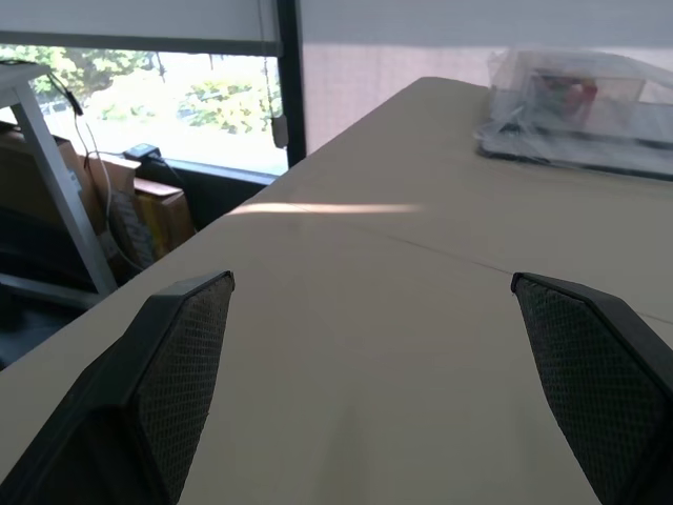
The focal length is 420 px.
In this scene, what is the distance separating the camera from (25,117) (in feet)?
2.703

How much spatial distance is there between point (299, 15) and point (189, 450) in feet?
3.125

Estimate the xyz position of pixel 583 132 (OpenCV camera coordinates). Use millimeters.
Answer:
(263, -130, 439)

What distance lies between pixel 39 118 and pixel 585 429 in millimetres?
1061

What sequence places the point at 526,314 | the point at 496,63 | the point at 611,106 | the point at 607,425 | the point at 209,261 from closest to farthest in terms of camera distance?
the point at 607,425 < the point at 526,314 < the point at 209,261 < the point at 611,106 < the point at 496,63

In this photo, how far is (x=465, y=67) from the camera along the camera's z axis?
77.2 cm

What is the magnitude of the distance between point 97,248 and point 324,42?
800 mm

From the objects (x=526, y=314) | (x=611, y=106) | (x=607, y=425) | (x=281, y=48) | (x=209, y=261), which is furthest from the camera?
(x=281, y=48)

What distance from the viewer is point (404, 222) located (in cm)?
33.3

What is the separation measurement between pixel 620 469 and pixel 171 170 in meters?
1.268

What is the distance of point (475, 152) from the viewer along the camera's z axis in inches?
17.17

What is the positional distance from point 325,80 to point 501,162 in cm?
60.6

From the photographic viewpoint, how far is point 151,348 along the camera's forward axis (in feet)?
0.210

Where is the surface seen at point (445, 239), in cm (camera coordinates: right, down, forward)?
(8.1, -1.0, 31.2)

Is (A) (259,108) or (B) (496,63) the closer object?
(B) (496,63)

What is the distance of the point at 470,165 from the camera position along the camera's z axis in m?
0.412

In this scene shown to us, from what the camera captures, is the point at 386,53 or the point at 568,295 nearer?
the point at 568,295

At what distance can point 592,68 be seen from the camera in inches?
18.97

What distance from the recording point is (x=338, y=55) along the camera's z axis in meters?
0.870

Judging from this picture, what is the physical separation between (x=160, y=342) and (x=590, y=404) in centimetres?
7.4

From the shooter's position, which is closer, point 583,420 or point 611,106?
point 583,420

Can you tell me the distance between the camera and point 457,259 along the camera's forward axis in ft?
0.959

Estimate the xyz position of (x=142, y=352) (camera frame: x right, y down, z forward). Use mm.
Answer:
(-30, 15, 63)
